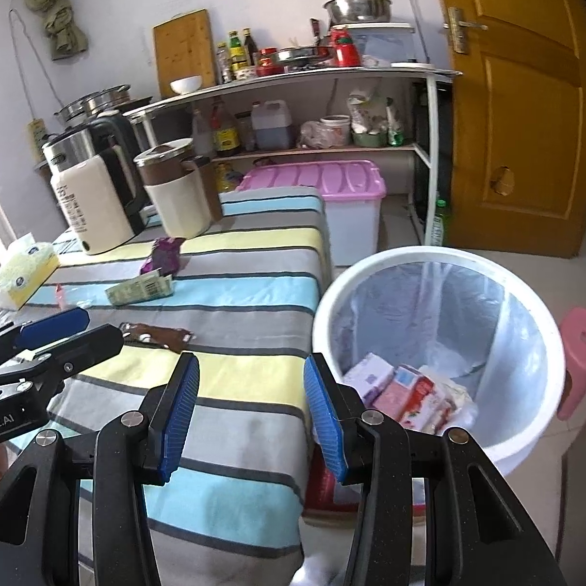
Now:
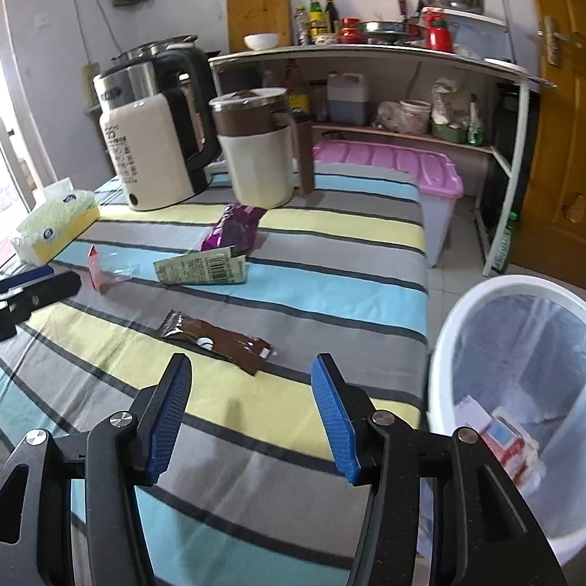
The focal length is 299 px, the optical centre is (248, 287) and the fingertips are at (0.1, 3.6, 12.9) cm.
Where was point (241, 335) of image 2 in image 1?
[171, 329]
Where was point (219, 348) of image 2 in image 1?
[155, 340]
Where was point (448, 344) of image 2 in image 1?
[327, 308]
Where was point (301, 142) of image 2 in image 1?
[206, 181]
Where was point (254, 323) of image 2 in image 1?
[180, 320]
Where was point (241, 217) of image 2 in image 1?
[165, 246]
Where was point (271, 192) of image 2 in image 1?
[191, 224]
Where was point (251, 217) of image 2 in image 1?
[173, 245]
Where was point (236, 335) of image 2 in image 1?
[167, 329]
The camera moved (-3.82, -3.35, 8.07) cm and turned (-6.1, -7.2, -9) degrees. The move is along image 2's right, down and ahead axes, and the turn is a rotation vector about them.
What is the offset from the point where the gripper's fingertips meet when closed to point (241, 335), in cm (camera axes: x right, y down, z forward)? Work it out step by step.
Same point in image 1: (171, 329)
Lens distortion: small
Corrected for the turn = (171, 329) rotated by (6.1, 7.2, 9) degrees = (207, 287)
Shift in y = 287 - 335 = -48 px
Pixels from centre = 287 - 287 = 0 px
Depth = (focal length * move down - pixels from centre * move ahead) / shift = (299 * (-3.35) - 0 * 8.07) / (-48) = (-1001.65 - 0) / (-48) = -1001.65 / (-48) = 20.9 cm
Right of the camera = (x - centre x) * depth / focal length = (241 - 248) * 20.9 / 299 = -0.5 cm
Down from the camera = (y - centre y) * depth / focal length = (335 - 287) * 20.9 / 299 = 3.4 cm
Offset = (right, down, depth) - fingertips = (-0.5, 3.4, 20.9) - (0.1, 3.6, 12.9) = (-0.6, -0.2, 8.0) cm
Between the fingers? no
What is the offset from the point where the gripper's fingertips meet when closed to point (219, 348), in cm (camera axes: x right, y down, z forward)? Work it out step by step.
Same point in image 1: (155, 340)
Lens distortion: small
Corrected for the turn = (155, 340) rotated by (6.1, 7.2, 9) degrees = (191, 295)
Shift in y = 295 - 348 = -53 px
Pixels from centre = 295 - 287 = 8 px
Depth = (focal length * move down - pixels from centre * move ahead) / shift = (299 * (-3.35) - 8 * 8.07) / (-53) = (-1001.65 - 64.56) / (-53) = -1066.21 / (-53) = 20.1 cm
Right of the camera = (x - centre x) * depth / focal length = (219 - 248) * 20.1 / 299 = -1.9 cm
Down from the camera = (y - centre y) * depth / focal length = (348 - 287) * 20.1 / 299 = 4.1 cm
Offset = (right, down, depth) - fingertips = (-1.9, 4.1, 20.1) - (0.1, 3.6, 12.9) = (-2.0, 0.5, 7.2) cm
Between the fingers? no
